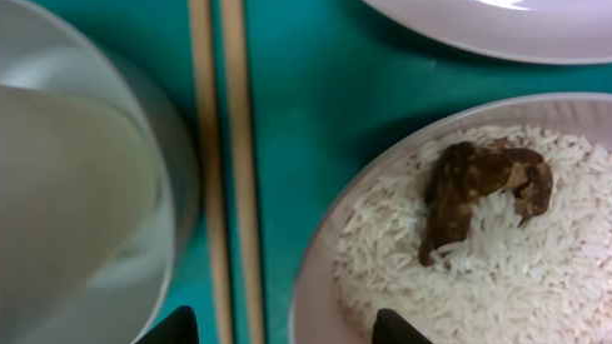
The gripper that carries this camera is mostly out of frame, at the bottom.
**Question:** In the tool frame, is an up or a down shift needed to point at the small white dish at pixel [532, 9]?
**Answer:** It's up.

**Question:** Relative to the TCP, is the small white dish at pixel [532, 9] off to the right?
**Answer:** Yes.

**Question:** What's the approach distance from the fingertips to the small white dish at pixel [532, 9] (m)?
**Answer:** Estimated 0.056 m.

